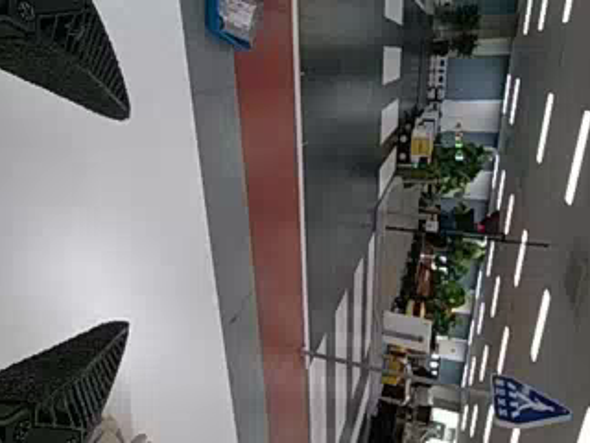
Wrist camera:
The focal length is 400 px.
whats closer to the camera the spot at pixel (x=520, y=336) or the spot at pixel (x=100, y=203)
the spot at pixel (x=100, y=203)

What is the depth value of the spot at pixel (x=454, y=54), in cm?
1348 cm

What's the distance to the spot at pixel (x=498, y=130) from the camera position, in cm?
1414 cm

quick q: the spot at pixel (x=260, y=222) farther from cam than the spot at pixel (x=520, y=104)? Write 1 for yes and 0 for no.
0

Using depth, how far is the spot at pixel (x=100, y=203) from the spot at pixel (x=454, y=54), in cm?
1534 cm

What's the z-distance of the spot at pixel (x=576, y=202) from the camera, in cm?
542 cm

